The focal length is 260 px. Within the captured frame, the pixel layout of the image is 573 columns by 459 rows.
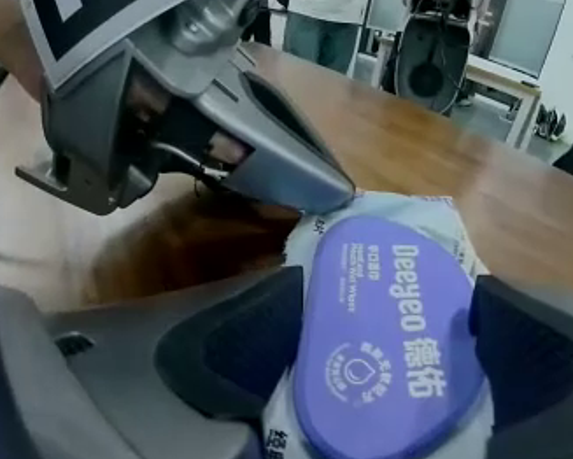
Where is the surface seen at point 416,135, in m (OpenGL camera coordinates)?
(0.157, 0.113, -0.286)

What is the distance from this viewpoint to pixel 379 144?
0.870 ft

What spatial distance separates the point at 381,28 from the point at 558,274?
5.029 m

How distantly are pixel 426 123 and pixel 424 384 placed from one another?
13.76 inches

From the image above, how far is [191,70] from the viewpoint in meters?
0.090

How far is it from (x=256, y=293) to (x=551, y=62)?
13.580ft

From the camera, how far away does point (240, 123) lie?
0.340 feet

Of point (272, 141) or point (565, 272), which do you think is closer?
point (272, 141)

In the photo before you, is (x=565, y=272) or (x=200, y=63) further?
(x=565, y=272)

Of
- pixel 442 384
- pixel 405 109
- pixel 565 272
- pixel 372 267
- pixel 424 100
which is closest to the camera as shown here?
pixel 442 384

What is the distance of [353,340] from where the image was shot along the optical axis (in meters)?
0.093

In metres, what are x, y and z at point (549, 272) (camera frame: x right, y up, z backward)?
(0.182, -0.048, -0.137)

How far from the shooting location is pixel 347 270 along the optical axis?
110mm

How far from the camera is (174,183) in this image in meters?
0.213

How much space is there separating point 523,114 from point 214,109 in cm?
138.5

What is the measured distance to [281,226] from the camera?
7.26 inches

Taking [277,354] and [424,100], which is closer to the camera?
[277,354]

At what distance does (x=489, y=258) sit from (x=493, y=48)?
14.203 ft

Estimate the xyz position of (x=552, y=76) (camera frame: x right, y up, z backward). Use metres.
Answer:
(3.280, 1.791, -1.790)

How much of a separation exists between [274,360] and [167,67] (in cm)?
10.1

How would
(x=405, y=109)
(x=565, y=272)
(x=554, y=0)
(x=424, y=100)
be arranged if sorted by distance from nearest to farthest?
1. (x=565, y=272)
2. (x=405, y=109)
3. (x=424, y=100)
4. (x=554, y=0)

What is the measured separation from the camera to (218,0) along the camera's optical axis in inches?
3.56

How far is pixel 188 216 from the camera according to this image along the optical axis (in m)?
0.189
